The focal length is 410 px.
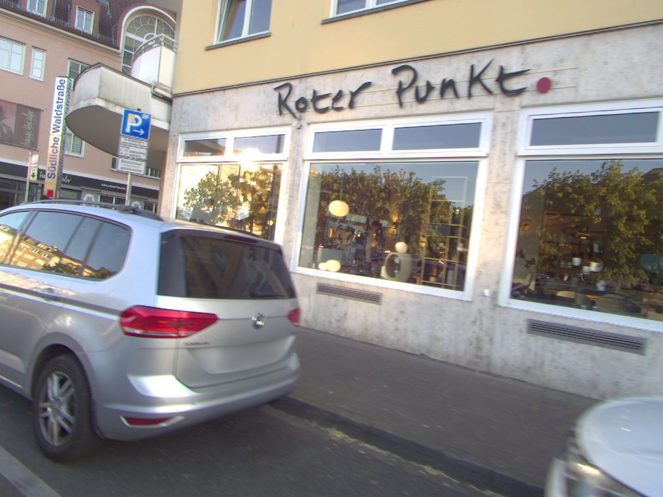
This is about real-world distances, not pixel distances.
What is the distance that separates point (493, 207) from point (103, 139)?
10806mm

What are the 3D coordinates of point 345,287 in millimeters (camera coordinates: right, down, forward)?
(242, 627, 6738)

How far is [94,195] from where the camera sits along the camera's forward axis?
24.2 meters

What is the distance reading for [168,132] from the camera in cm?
973

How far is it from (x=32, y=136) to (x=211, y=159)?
19385 millimetres

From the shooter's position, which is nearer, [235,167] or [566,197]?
[235,167]

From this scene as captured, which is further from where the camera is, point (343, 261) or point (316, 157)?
point (343, 261)

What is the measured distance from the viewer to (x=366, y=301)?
21.2ft

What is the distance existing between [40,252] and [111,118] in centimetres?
723

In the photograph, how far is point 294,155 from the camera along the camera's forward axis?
7.53m

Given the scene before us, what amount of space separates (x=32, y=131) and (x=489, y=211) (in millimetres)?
25155

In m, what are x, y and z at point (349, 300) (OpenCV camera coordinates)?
(0.30, 0.81, 6.68)

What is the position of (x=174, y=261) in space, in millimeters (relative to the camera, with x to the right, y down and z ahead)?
(-992, 80, 2645)

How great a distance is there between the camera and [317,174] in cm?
771

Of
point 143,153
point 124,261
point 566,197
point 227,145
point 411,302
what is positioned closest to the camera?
point 124,261

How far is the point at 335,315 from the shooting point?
22.5ft

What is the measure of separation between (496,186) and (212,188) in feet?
23.4

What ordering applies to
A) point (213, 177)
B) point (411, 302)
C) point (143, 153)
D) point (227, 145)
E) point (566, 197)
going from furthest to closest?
1. point (566, 197)
2. point (213, 177)
3. point (227, 145)
4. point (143, 153)
5. point (411, 302)

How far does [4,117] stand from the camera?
2175cm

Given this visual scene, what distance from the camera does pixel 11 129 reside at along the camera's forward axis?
21927mm

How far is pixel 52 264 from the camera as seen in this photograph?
2991 mm

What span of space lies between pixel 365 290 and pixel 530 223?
5.95m

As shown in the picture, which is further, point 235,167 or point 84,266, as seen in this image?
point 235,167
